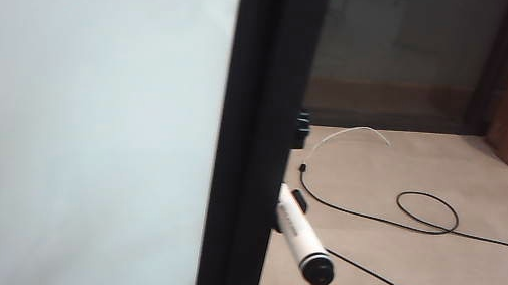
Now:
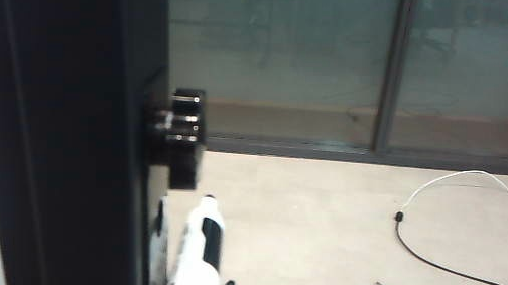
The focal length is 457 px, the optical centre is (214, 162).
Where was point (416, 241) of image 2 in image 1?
[317, 187]
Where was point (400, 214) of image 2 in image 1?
[304, 165]
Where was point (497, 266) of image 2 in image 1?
[380, 204]
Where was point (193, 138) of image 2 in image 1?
[302, 125]
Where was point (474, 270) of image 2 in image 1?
[362, 209]
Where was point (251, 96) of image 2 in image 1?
hidden
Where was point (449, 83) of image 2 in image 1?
[342, 49]
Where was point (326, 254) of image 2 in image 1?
hidden
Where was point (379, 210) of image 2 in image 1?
hidden
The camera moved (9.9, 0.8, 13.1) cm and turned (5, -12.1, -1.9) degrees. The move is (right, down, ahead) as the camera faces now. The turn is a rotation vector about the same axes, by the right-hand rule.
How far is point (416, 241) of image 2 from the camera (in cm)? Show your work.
Same point in image 1: (317, 187)
Lens distortion: small
Corrected for the turn = (317, 187) rotated by (-5, 12.1, 1.9) degrees = (425, 236)
Shift in x = 425 - 416 = 9 px, too small to triangulate
Depth by eye ≈ 166.5 cm
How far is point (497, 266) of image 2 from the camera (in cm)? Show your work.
Same point in image 1: (380, 204)
Lens distortion: small
Corrected for the turn = (380, 204) rotated by (-5, 12.1, 1.9) degrees = (501, 260)
Shift in y = 260 - 266 = -6 px, too small to triangulate
Depth by eye ≈ 157.1 cm
